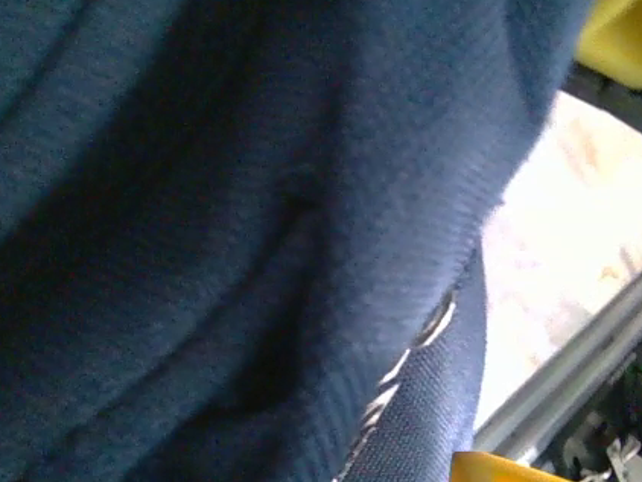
How far away does the spot at pixel (557, 116) sit from the point where this was shot? Use inches.
That's 17 inches.
How far from the camera would you say the spot at pixel (587, 348) is? Use inches.
16 inches.
Find the distance between the spot at pixel (553, 359) and the camera. Use inches.
Roughly 15 inches.
Quick one: the spot at pixel (486, 268) or the spot at pixel (586, 207), which is farther out from the camera?
The more distant is the spot at pixel (586, 207).
Guess how far the spot at pixel (556, 324) is from the lens. Use inches.
Around 15 inches.
is the camera less than 40 inches away from the spot at pixel (542, 266)
Write 1 for yes and 0 for no.
1
